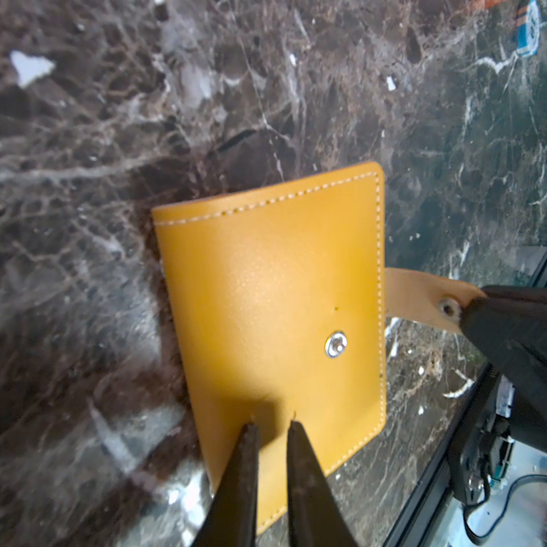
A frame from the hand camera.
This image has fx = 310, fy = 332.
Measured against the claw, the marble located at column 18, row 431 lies left.
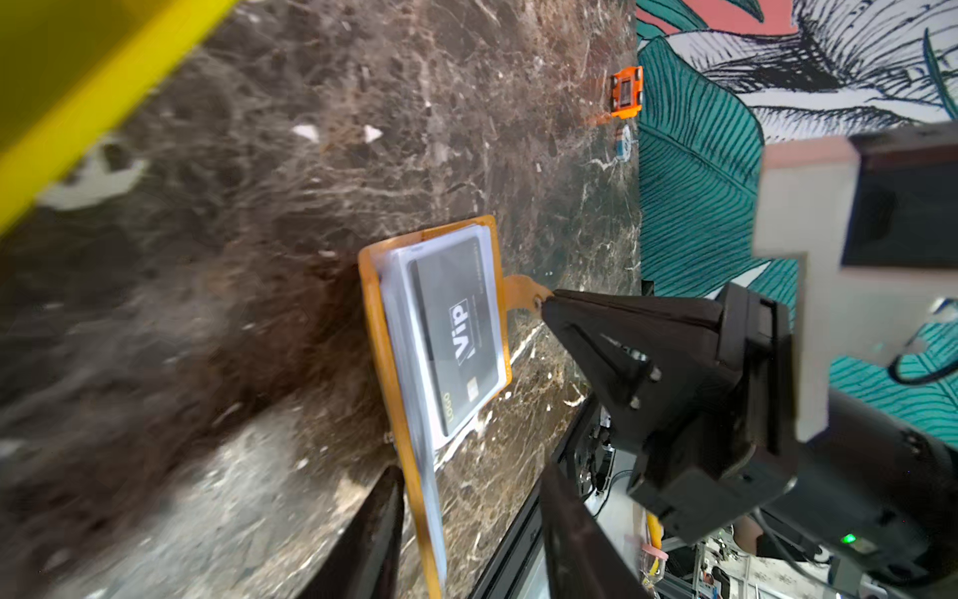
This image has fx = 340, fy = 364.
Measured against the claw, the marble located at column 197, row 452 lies left.
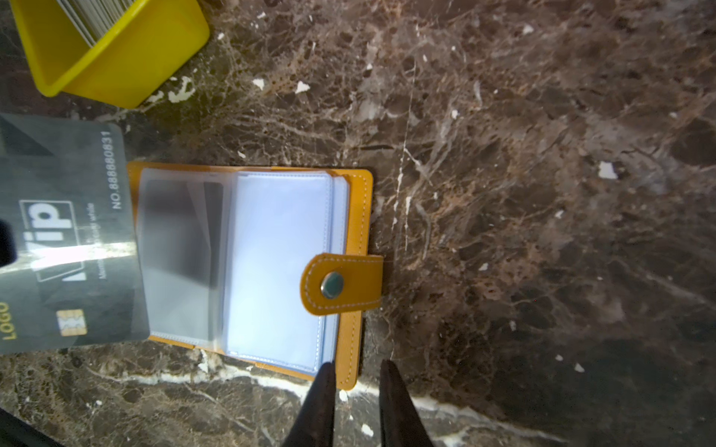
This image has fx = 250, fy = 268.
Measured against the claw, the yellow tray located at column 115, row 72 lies left.
